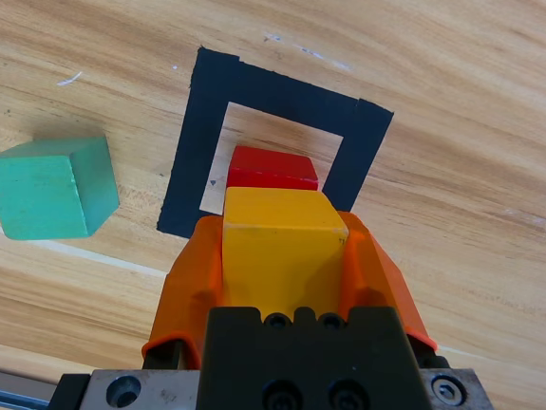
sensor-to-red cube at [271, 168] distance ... 0.167 m
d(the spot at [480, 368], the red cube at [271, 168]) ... 0.215 m
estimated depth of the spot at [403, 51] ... 0.181 m
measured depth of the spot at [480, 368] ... 0.259 m
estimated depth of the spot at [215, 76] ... 0.183 m
